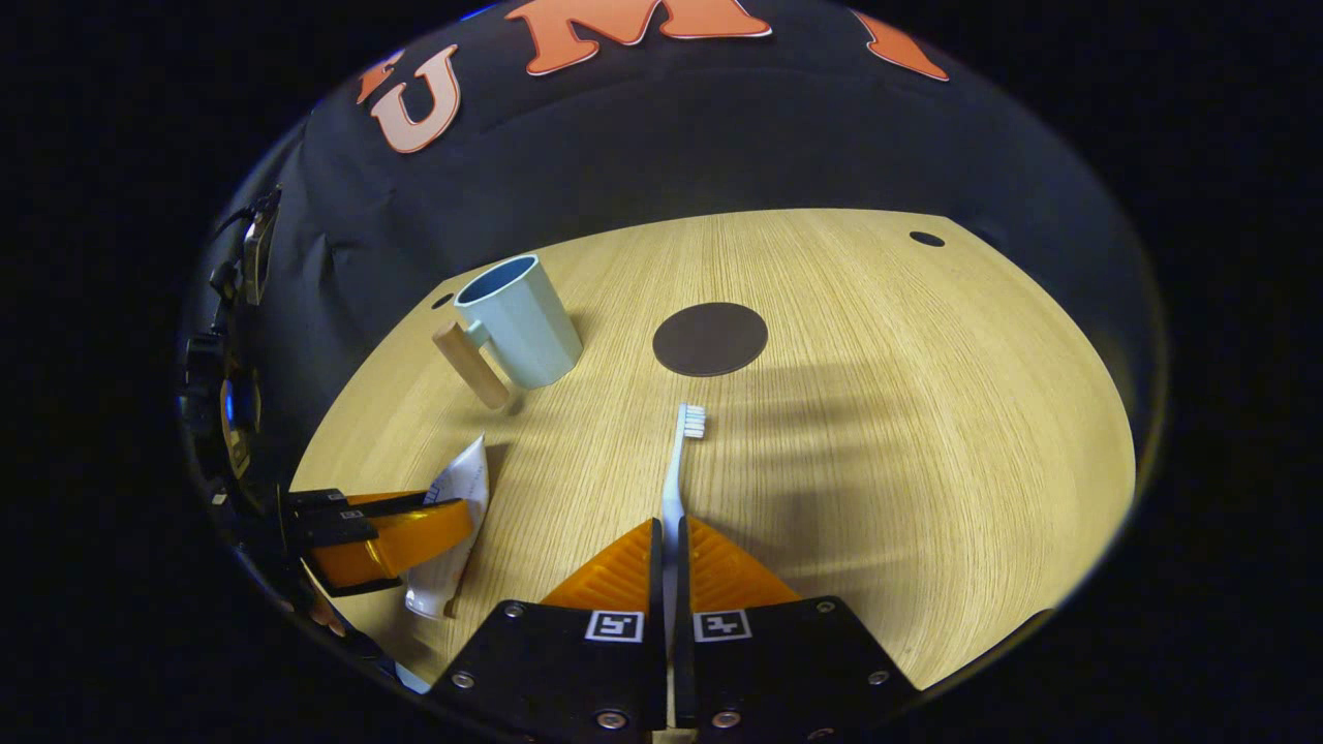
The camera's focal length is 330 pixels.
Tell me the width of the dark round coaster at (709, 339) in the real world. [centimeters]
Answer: 9 cm
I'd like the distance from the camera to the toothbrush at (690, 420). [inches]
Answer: 7 in
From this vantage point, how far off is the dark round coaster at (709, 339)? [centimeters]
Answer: 25 cm
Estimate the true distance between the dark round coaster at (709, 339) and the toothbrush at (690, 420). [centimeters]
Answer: 9 cm
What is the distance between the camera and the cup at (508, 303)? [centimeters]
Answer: 20 cm
